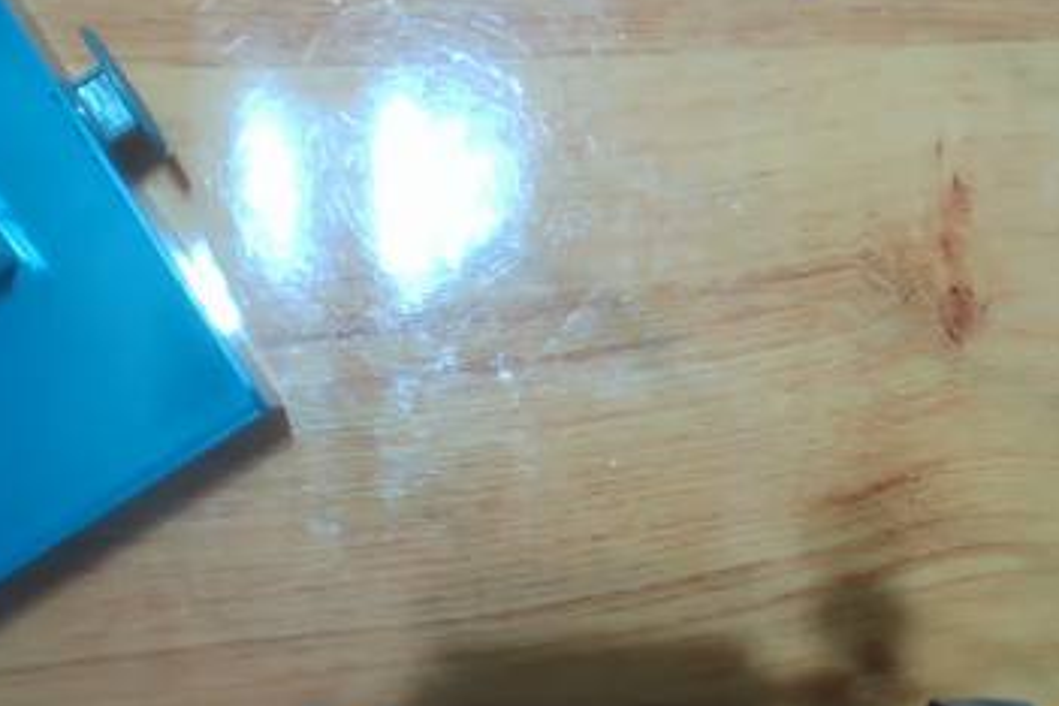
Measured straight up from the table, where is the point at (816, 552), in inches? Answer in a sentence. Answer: Its height is 0.0 inches.
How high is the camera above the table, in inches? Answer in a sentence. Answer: It's 16.7 inches up.
